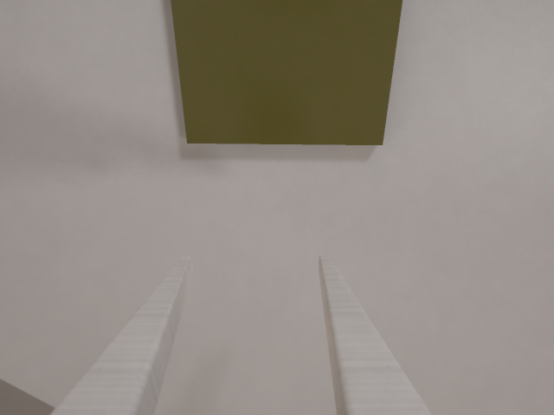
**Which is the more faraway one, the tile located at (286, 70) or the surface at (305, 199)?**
The surface at (305, 199)

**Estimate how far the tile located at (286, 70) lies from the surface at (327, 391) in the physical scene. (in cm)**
22.0 centimeters

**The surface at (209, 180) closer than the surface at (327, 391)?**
Yes

